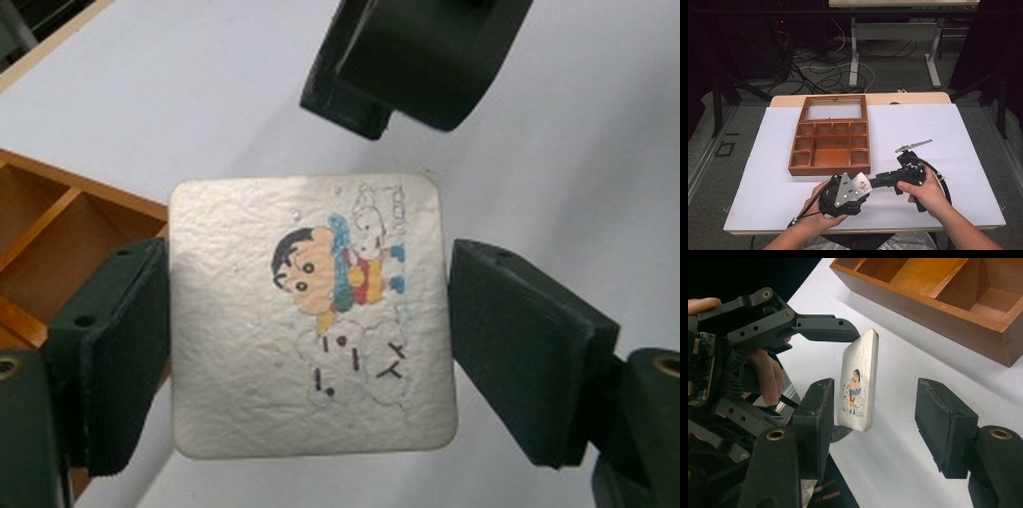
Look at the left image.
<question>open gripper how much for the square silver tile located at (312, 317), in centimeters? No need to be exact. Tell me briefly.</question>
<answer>The square silver tile located at (312, 317) measures 5 cm across.</answer>
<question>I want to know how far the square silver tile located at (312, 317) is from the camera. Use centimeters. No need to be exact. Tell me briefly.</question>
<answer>The distance from the camera to the square silver tile located at (312, 317) is 9 cm.</answer>
